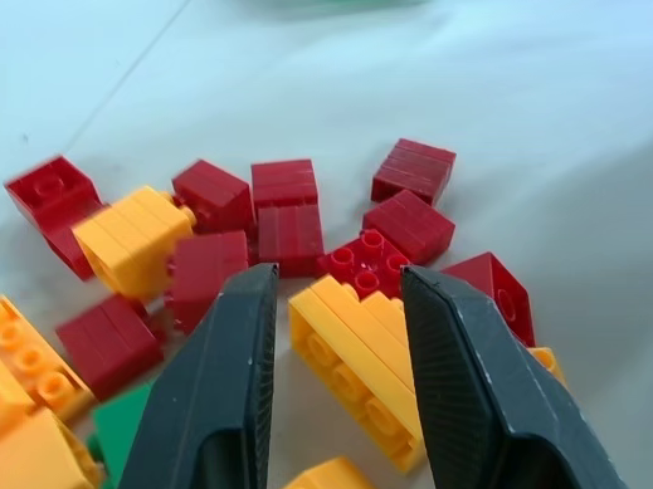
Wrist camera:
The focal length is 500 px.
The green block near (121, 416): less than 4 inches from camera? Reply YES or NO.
NO.
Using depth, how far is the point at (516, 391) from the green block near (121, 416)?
Measured in 3D, the distance from the point at (516, 391) to the green block near (121, 416) is 4.7 inches.
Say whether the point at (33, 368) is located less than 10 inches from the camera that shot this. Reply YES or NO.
YES.
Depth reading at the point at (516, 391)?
The point at (516, 391) has a depth from the camera of 2.4 inches.
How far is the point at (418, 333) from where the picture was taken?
The camera's distance to the point at (418, 333) comes out to 3.5 inches.
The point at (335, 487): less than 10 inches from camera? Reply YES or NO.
YES.
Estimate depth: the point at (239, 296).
The depth of the point at (239, 296) is 3.1 inches.
